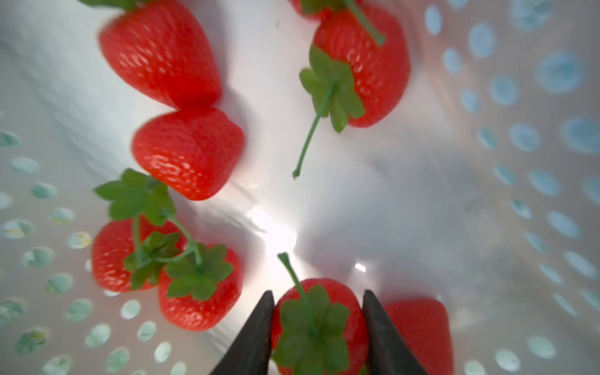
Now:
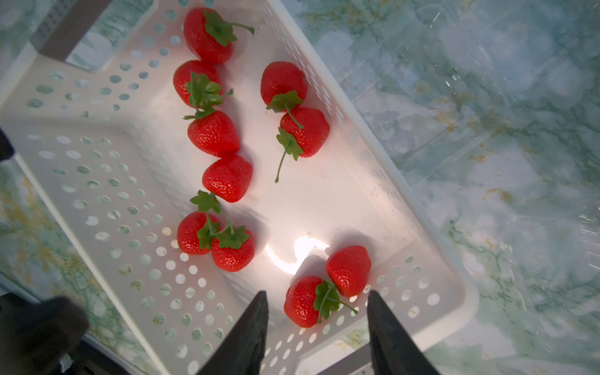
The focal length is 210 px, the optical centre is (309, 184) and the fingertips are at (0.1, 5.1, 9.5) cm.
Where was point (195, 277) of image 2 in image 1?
[135, 325]
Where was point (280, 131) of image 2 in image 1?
[312, 59]
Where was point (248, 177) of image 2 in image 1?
[234, 154]
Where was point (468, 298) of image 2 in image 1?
out of view
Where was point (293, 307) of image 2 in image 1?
out of view
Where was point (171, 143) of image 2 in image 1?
[89, 74]
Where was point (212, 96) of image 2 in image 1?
out of view
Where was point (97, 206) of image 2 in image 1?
out of view
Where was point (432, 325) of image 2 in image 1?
out of view
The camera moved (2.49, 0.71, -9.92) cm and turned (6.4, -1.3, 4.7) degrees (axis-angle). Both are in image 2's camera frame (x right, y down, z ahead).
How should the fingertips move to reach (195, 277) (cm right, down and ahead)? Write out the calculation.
Same point in image 1: (135, 325)
Lens distortion: small
Corrected for the turn = (135, 325) rotated by (-6.4, 1.3, -4.7) degrees = (141, 374)
Disparity in y = 374 - 277 = 97 px
Pixels from centre = 374 - 184 = 190 px
Depth = (focal length · move down - pixels from centre · move ahead) / disparity = (210 · 0.71 - 190 · (-9.92)) / 97 = (149.1 - (-1884.8)) / 97 = 2033.9 / 97 = 21.0 cm
Right of the camera ≈ -11.5 cm
Down from the camera ≈ 8.8 cm
From the fingertips = (right, down, depth) - fingertips = (-11.5, 8.8, 21.0) - (0.1, 5.1, 9.5) = (-11.6, 3.7, 11.5) cm
Would the fingertips close on that exact spot? no
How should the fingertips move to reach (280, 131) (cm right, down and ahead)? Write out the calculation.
Same point in image 1: (312, 59)
Lens distortion: small
Corrected for the turn = (312, 59) rotated by (-6.4, 1.3, -4.7) degrees = (308, 89)
Disparity in y = 89 - 131 = -42 px
Pixels from centre = 89 - 184 = -95 px
Depth = (focal length · move down - pixels from centre · move ahead) / disparity = (210 · 0.71 - (-95) · (-9.92)) / (-42) = (149.1 - 942.4) / (-42) = -793.3 / (-42) = 18.9 cm
Right of the camera ≈ -2.6 cm
Down from the camera ≈ -4.4 cm
From the fingertips = (right, down, depth) - fingertips = (-2.6, -4.4, 18.9) - (0.1, 5.1, 9.5) = (-2.7, -9.5, 9.4) cm
Would the fingertips close on that exact spot? no
